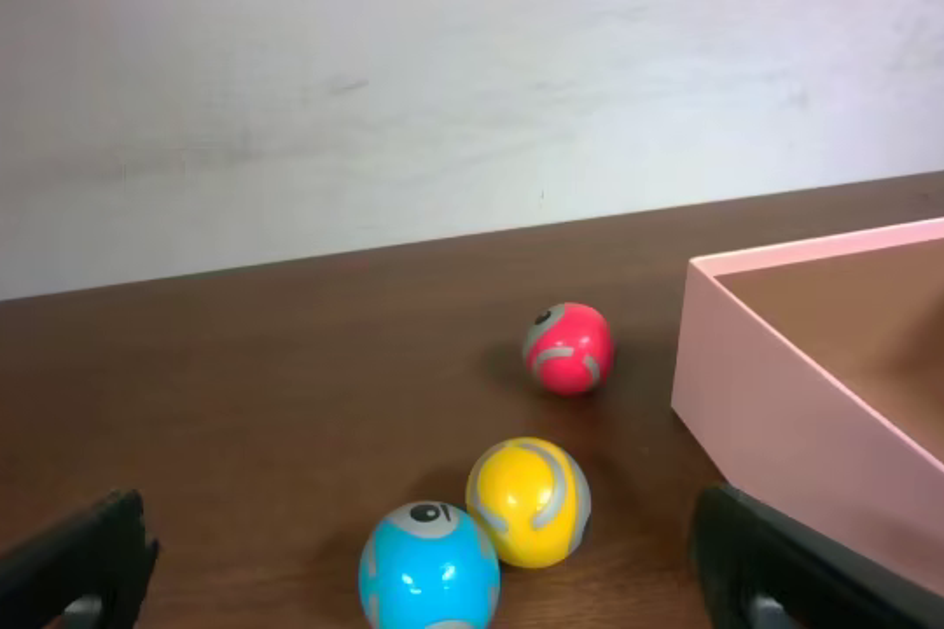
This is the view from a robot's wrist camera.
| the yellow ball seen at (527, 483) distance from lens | 0.250 m |
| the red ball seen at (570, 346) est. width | 0.056 m |
